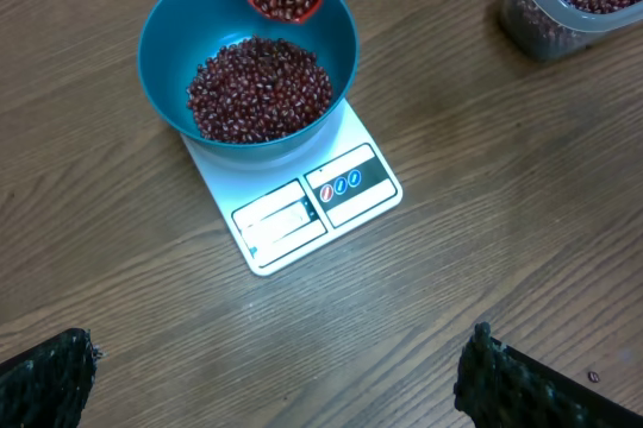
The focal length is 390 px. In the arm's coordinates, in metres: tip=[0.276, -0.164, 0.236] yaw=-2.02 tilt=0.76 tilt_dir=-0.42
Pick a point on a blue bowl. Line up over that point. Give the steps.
Blue bowl: at (192, 27)
Going straight down, the gripper lands at: (286, 342)
Offset right in the image ≈ -0.083 m
Offset up in the image ≈ 0.261 m
Image right, in the arm's axes = (cos(yaw), sin(yaw)) = (cos(-2.02), sin(-2.02)) = (-0.434, -0.901)
Image up, in the arm's axes = (-sin(yaw), cos(yaw)) = (0.901, -0.434)
Move = offset right × image right + offset up × image up = -0.083 × (-0.434, -0.901) + 0.261 × (0.901, -0.434) = (0.271, -0.038) m
New position = tip + move = (0.276, -0.164) + (0.271, -0.038) = (0.547, -0.202) m
Distance to move = √(0.271² + (-0.038)²) = 0.274 m
Already lined up (within 0.02 m)? 0.274 ≥ 0.02, so no
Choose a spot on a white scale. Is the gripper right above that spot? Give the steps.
White scale: at (295, 197)
Going straight down, the gripper lands at: (286, 342)
Offset right in the image ≈ 0.008 m
Offset up in the image ≈ 0.122 m
Image right, in the arm's axes = (cos(yaw), sin(yaw)) = (cos(-2.02), sin(-2.02)) = (-0.434, -0.901)
Image up, in the arm's axes = (-sin(yaw), cos(yaw)) = (0.901, -0.434)
Move = offset right × image right + offset up × image up = 0.008 × (-0.434, -0.901) + 0.122 × (0.901, -0.434) = (0.106, -0.060) m
New position = tip + move = (0.276, -0.164) + (0.106, -0.060) = (0.382, -0.224) m
Distance to move = √(0.106² + (-0.060)²) = 0.122 m
Lined up (within 0.02 m)? 0.122 ≥ 0.02, so no
